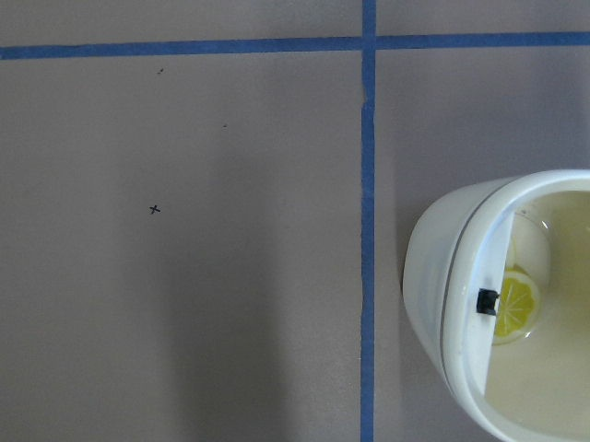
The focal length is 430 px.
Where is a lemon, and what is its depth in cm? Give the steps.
Pixel: (519, 296)
Edges: (513, 340), (524, 273)
Apparent size = √((524 − 513)² + (340 − 273)²) = 68 px
Actual size ≈ 5.3 cm
Distance = focal length × actual size ÷ apparent size = 430 × 5.3 ÷ 68 = 33.5 cm
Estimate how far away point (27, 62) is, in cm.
33.4
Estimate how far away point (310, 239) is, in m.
0.33
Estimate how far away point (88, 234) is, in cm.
33.9
